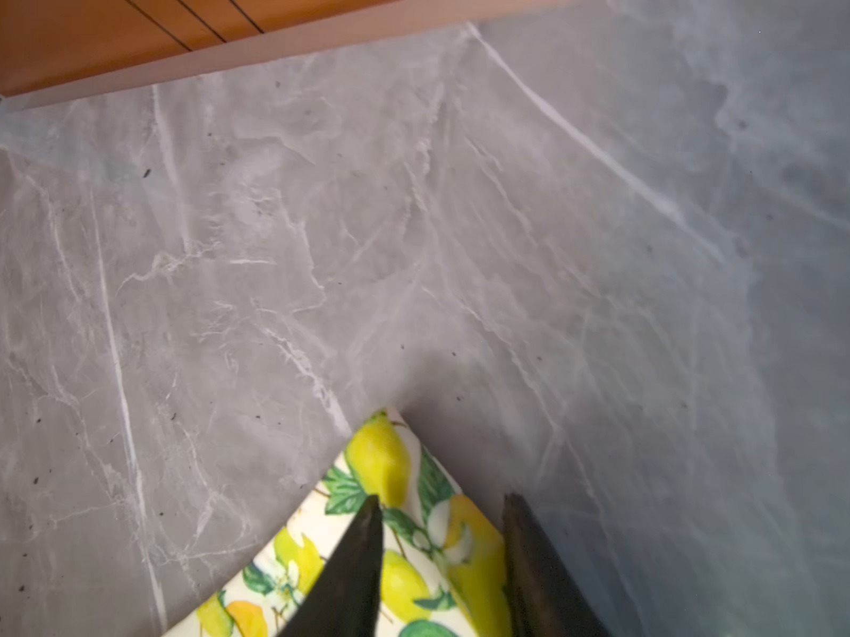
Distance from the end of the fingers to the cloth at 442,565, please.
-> 1.1 cm.
